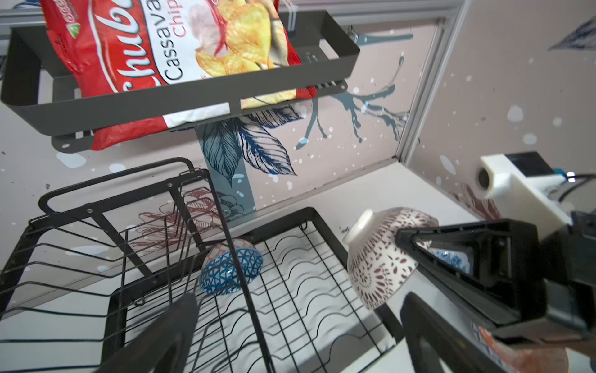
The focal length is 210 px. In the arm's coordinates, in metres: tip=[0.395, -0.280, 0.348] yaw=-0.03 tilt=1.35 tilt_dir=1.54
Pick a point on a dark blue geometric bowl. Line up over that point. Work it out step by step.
Dark blue geometric bowl: pixel (218, 278)
Where the gripper would land: below the image
Offset right in the image ≈ -0.141 m
Offset up in the image ≈ 0.151 m
Image right, in the arm's axes = (cos(yaw), sin(yaw)) = (cos(-0.03), sin(-0.03)) = (1.000, -0.030)
Image up, in the arm's axes = (-sin(yaw), cos(yaw)) = (0.030, 1.000)
Move = offset right * image right + offset up * image up = -0.141 * (1.000, -0.030) + 0.151 * (0.030, 1.000) = (-0.136, 0.155) m
Target = tip + move = (0.395, -0.280) + (-0.136, 0.155) = (0.259, -0.125) m
Length of the move = sqrt((-0.136)^2 + 0.155^2) = 0.206 m
Lined up to begin with (within 0.02 m)? 0.206 >= 0.02, so no
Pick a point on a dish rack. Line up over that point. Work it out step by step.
Dish rack: pixel (295, 321)
Where the gripper would land: below the image
Offset right in the image ≈ -0.003 m
Offset up in the image ≈ 0.101 m
Image right, in the arm's axes = (cos(yaw), sin(yaw)) = (cos(-0.03), sin(-0.03)) = (1.000, -0.030)
Image up, in the arm's axes = (-sin(yaw), cos(yaw)) = (0.030, 1.000)
Move = offset right * image right + offset up * image up = -0.003 * (1.000, -0.030) + 0.101 * (0.030, 1.000) = (0.000, 0.101) m
Target = tip + move = (0.395, -0.280) + (0.000, 0.101) = (0.395, -0.179) m
Length of the move = sqrt(0.000^2 + 0.101^2) = 0.101 m
Lined up to begin with (within 0.02 m)? 0.101 >= 0.02, so no
